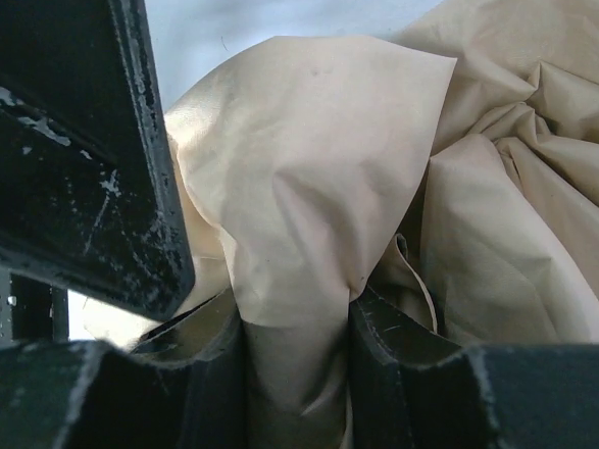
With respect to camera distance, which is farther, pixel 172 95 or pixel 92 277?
pixel 172 95

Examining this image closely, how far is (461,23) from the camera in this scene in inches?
5.26

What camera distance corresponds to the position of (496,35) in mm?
136

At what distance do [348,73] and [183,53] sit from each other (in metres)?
0.117

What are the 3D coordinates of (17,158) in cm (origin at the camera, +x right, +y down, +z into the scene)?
(-5.0, -1.2, 7.0)

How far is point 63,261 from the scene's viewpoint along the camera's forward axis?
78mm

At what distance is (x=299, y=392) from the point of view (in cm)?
10.7

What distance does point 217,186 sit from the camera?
0.111 meters

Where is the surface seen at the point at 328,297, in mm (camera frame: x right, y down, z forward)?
(7, 19, 105)

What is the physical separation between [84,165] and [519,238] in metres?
0.123

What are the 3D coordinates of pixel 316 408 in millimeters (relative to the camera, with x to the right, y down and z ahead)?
(5, 50, 108)

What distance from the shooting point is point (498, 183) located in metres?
0.133

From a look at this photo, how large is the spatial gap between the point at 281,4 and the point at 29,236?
15.0 centimetres

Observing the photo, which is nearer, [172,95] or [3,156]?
[3,156]

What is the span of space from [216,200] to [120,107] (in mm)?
37

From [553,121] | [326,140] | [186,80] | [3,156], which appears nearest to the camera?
[3,156]

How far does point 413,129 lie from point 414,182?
15 mm

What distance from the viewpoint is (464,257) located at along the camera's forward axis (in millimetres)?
134

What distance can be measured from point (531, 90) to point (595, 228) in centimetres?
5.3

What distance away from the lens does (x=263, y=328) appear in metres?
0.105

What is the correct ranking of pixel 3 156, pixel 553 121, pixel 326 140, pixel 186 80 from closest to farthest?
pixel 3 156 < pixel 326 140 < pixel 553 121 < pixel 186 80

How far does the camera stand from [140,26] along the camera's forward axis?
0.074 metres

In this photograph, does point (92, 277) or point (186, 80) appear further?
point (186, 80)
